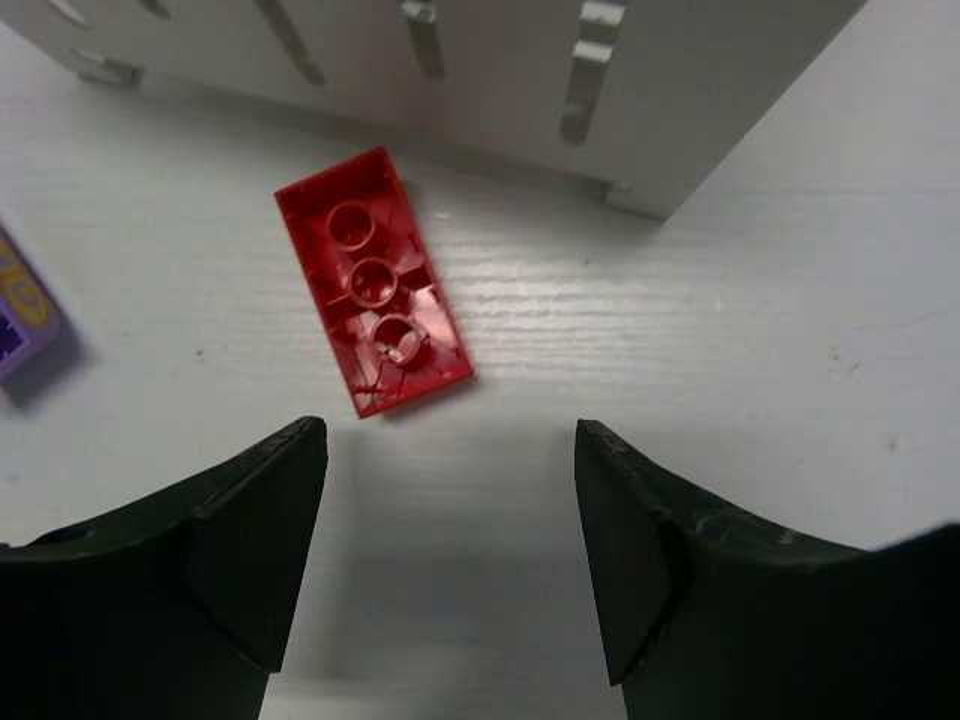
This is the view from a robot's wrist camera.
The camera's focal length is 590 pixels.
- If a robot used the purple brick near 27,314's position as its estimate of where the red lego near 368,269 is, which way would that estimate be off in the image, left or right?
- left
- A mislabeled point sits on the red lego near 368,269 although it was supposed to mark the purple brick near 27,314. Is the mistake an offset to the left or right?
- right
